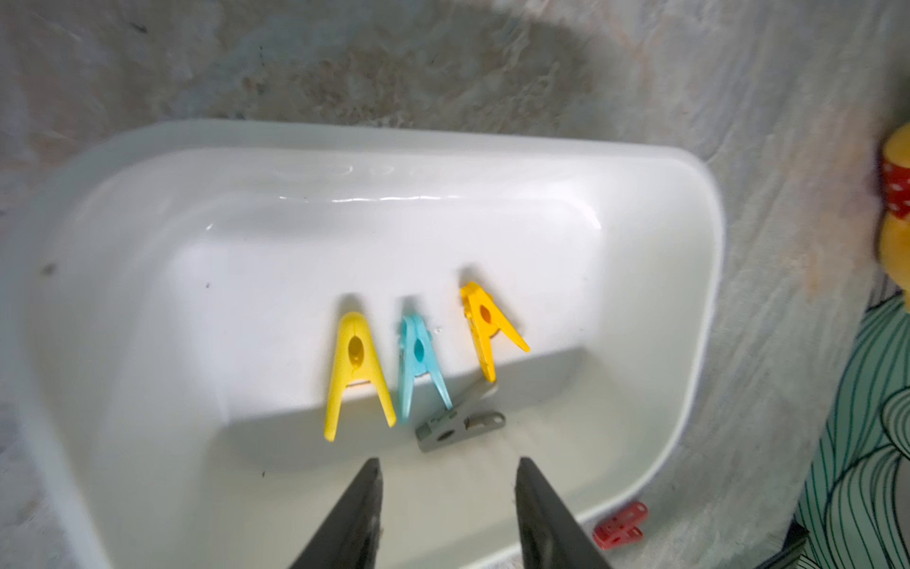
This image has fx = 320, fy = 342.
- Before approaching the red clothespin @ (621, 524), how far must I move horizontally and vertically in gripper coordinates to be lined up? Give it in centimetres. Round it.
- Right by 16 centimetres and down by 22 centimetres
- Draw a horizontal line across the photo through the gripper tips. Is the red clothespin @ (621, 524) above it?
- No
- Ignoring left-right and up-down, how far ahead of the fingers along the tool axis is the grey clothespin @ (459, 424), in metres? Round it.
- 0.08 metres
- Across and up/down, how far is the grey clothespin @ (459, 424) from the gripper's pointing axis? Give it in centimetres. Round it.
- Right by 1 centimetre, then down by 7 centimetres
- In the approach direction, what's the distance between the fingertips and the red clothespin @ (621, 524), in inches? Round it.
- 4 inches
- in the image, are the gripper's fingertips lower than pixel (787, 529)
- No
